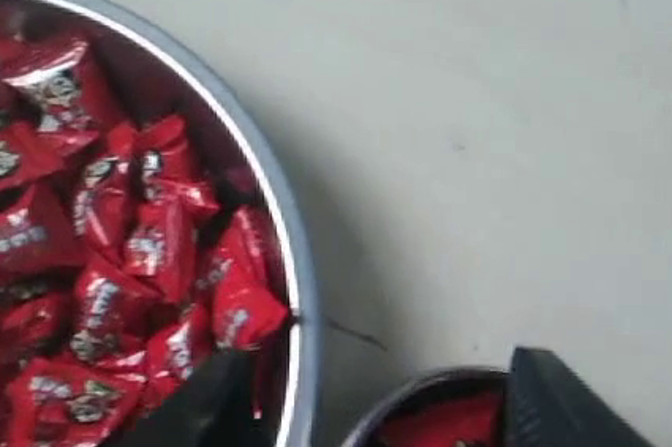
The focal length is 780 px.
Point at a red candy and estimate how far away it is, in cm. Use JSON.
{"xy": [57, 75], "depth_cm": 24.5}
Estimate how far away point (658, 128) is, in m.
0.274
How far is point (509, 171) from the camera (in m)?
0.267
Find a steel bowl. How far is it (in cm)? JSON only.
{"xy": [155, 71], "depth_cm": 24.0}
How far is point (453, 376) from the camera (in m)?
0.167
